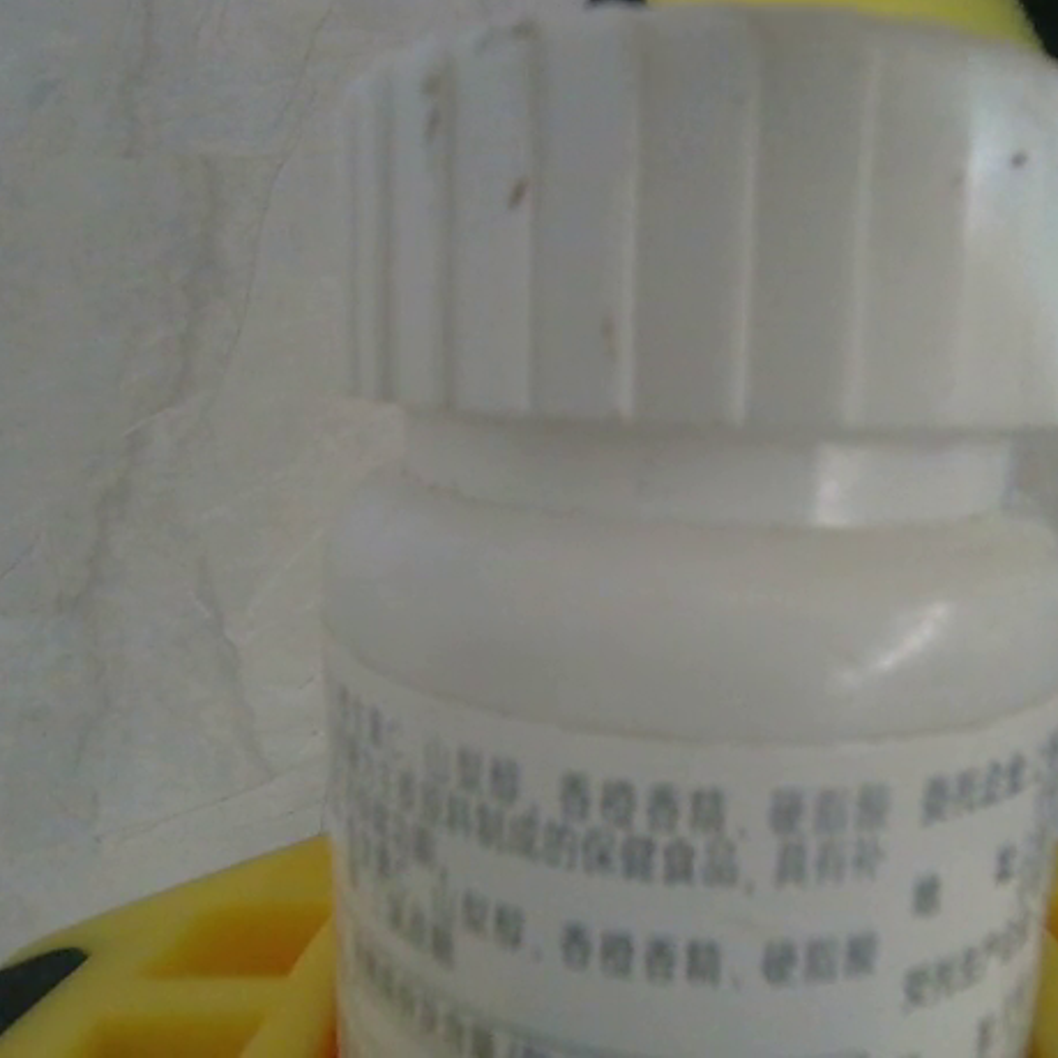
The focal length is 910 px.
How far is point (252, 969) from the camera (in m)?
0.068
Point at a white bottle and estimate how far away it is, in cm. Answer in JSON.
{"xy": [708, 646], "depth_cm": 4.7}
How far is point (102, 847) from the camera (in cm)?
22.4
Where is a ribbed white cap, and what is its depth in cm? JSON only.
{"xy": [720, 229], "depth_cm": 4.7}
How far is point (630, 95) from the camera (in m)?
0.047
